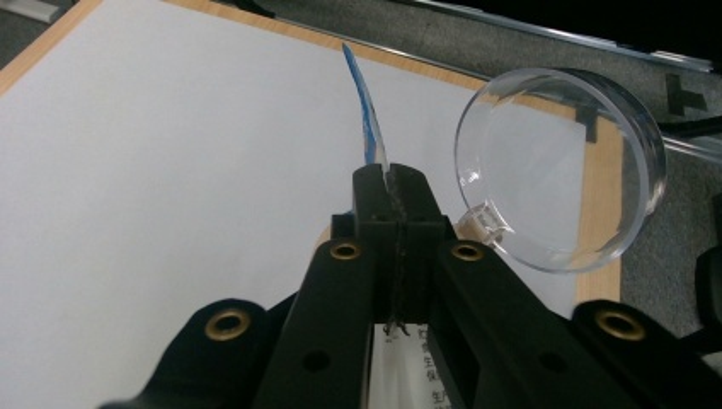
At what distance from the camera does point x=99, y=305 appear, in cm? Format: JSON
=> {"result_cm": 25.1}
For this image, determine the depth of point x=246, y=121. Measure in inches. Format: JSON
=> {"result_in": 12.8}
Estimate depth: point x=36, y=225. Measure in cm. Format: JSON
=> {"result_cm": 27.4}
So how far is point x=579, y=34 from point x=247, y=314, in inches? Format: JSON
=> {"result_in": 54.8}
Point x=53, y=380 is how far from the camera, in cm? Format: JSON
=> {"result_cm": 23.0}
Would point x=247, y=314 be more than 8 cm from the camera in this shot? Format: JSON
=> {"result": false}
